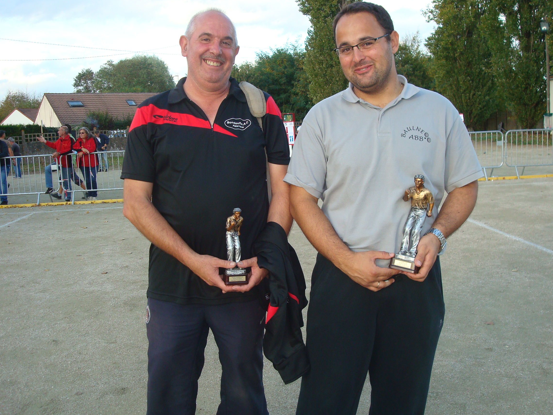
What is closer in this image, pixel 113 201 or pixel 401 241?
pixel 401 241

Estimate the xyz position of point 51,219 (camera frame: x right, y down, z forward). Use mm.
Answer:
(-4516, 250, 9835)

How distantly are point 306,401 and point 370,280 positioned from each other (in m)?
0.62

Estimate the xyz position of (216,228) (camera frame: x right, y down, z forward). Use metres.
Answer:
(-0.28, 0.10, 2.25)

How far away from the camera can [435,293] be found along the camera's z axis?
2.05 meters

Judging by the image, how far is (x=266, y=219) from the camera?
2379 mm

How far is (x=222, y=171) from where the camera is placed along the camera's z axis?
222 centimetres

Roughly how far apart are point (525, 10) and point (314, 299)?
2730 centimetres

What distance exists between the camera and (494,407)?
2.88 m

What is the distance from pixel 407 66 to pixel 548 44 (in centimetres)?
1424

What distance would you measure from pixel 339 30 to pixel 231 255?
108cm

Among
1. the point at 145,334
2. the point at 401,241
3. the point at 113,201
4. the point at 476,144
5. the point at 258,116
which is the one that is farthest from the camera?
the point at 476,144

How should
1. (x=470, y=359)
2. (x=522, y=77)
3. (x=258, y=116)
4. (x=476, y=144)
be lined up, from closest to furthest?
(x=258, y=116) → (x=470, y=359) → (x=476, y=144) → (x=522, y=77)

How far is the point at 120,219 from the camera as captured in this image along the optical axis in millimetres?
9433

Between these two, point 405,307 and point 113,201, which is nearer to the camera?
point 405,307

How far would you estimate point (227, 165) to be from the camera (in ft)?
7.30

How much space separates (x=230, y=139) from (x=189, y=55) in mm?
459

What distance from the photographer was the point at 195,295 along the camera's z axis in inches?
88.8

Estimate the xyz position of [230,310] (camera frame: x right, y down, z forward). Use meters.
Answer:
(-0.22, 0.48, 2.27)

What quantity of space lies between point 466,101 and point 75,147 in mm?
22353

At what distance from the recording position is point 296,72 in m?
39.4

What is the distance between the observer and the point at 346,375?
2003mm

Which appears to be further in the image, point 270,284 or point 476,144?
point 476,144
